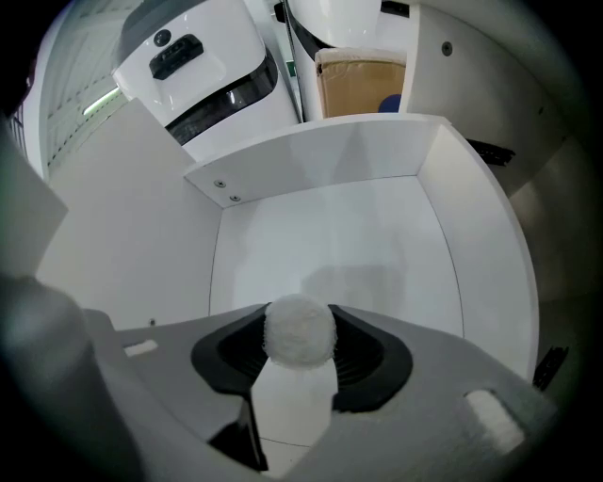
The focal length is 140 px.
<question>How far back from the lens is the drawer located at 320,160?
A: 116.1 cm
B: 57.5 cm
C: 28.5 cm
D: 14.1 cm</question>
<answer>D</answer>
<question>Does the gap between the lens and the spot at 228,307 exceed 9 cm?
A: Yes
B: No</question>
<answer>A</answer>
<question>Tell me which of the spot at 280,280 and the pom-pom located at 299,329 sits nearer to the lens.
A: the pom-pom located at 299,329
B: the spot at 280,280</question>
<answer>A</answer>
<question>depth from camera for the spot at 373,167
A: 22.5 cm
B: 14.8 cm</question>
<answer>B</answer>
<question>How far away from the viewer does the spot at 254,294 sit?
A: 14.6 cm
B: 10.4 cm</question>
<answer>A</answer>
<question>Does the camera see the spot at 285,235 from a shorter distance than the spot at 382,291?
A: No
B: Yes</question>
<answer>A</answer>
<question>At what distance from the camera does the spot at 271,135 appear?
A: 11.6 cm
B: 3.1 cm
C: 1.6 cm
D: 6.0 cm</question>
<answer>A</answer>
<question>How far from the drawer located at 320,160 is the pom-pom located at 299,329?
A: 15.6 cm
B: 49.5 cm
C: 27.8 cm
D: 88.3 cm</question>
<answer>A</answer>
